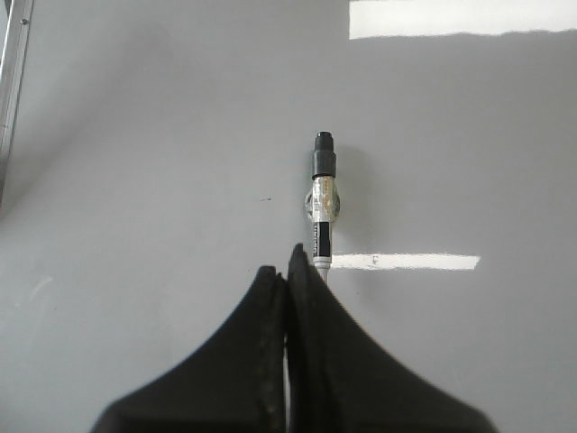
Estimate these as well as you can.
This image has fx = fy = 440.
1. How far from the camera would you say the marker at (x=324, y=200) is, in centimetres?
35.9 centimeters
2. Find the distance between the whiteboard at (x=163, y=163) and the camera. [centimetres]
39.7 centimeters
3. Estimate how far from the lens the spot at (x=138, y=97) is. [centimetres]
41.2 centimeters
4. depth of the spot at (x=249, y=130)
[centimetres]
40.2 centimeters
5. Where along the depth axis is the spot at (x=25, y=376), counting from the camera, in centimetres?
35.8 centimeters
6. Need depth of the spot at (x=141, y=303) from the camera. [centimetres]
36.9 centimeters
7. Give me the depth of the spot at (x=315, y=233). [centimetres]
35.6 centimeters
